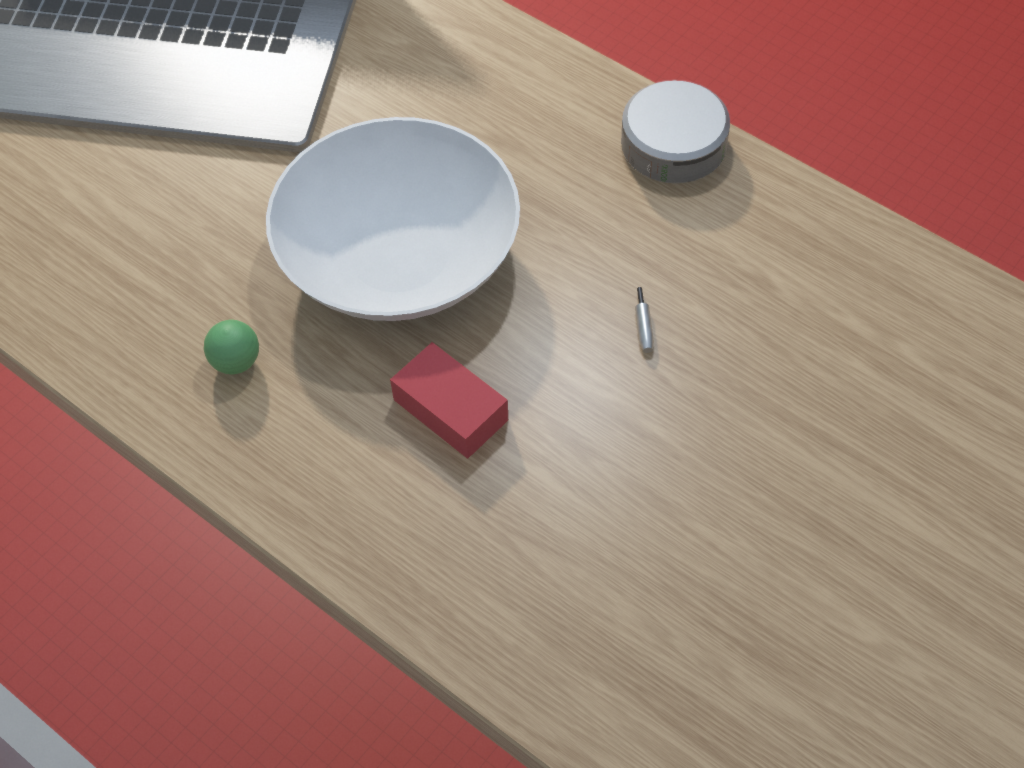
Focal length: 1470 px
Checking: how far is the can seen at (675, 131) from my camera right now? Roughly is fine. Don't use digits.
One hundred fifteen centimetres
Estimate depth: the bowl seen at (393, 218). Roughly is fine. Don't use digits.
One hundred fifteen centimetres
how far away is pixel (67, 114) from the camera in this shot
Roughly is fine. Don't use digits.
One hundred twenty-one centimetres
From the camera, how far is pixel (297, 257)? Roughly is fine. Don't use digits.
One hundred eleven centimetres
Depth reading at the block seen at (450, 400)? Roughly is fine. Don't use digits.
One hundred three centimetres
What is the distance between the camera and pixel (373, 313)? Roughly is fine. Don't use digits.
One hundred five centimetres
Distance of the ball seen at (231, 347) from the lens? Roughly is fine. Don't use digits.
One hundred five centimetres
